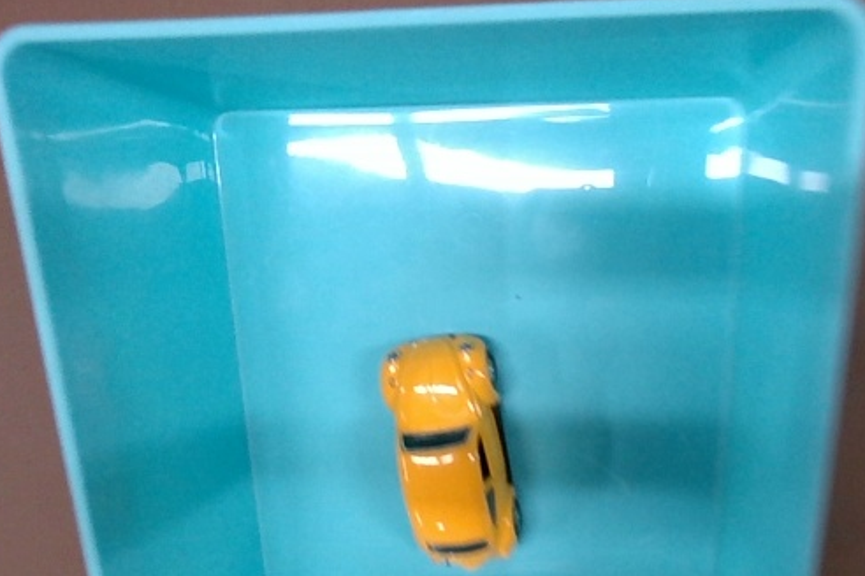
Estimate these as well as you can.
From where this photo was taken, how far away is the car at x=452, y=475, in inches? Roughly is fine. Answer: 11in
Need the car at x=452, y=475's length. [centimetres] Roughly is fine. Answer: 10cm
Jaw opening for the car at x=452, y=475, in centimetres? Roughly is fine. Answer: 4cm
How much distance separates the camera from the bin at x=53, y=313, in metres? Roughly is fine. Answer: 0.22m
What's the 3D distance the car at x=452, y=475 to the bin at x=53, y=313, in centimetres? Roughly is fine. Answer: 15cm
